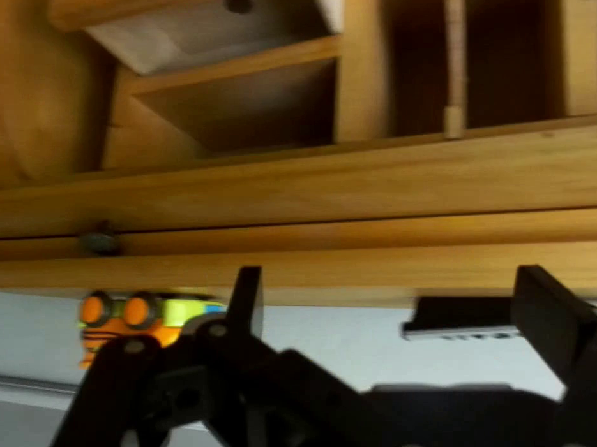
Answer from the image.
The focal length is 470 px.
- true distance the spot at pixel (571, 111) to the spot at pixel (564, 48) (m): 0.042
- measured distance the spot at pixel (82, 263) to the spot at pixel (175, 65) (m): 0.221
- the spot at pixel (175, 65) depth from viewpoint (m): 0.459
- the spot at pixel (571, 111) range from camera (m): 0.271
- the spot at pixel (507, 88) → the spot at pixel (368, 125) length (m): 0.142
